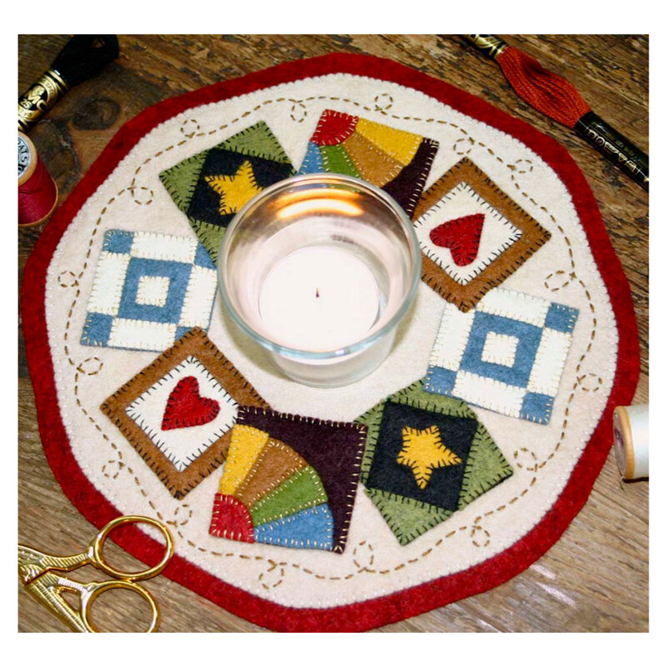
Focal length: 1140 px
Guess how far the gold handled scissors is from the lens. 36.8cm
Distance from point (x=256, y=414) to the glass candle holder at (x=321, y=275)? 5.4cm
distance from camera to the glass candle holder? 35.9cm
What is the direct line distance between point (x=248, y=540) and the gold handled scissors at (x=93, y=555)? 5.0cm
